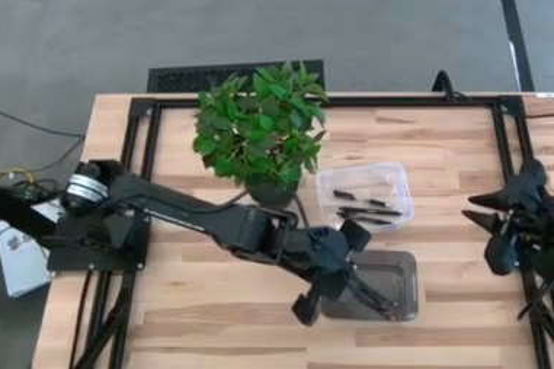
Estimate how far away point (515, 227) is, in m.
0.686
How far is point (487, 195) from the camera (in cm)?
74.4
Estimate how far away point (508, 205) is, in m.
0.635
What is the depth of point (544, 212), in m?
0.657
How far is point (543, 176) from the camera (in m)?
0.728
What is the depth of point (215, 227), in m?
0.656
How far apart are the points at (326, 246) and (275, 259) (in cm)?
7.6
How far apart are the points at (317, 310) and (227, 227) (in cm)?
21.1
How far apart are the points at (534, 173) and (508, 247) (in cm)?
13.0
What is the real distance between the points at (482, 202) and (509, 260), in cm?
11.9
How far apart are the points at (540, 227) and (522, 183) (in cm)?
7.2
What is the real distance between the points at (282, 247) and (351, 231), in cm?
14.1
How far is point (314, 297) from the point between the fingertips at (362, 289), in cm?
9.7
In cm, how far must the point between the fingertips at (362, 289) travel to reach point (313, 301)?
9.9
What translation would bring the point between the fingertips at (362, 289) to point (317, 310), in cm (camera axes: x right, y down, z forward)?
-7.9, 1.4, -7.2
